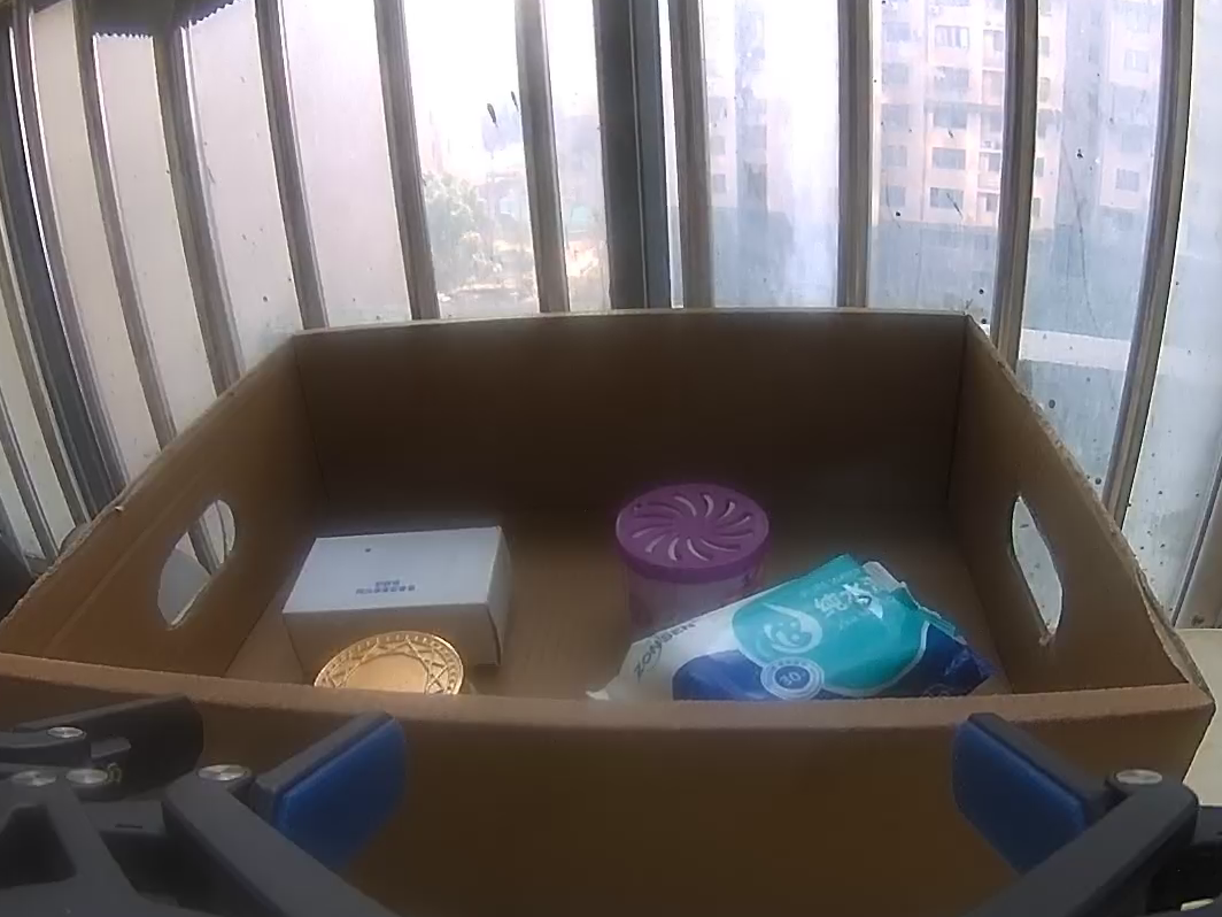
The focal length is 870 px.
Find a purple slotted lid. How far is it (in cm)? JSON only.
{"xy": [677, 532], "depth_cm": 40.2}
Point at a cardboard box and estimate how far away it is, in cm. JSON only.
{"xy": [562, 823], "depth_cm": 23.5}
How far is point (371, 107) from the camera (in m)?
0.644
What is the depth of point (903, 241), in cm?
67.2
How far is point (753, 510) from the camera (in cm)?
41.6
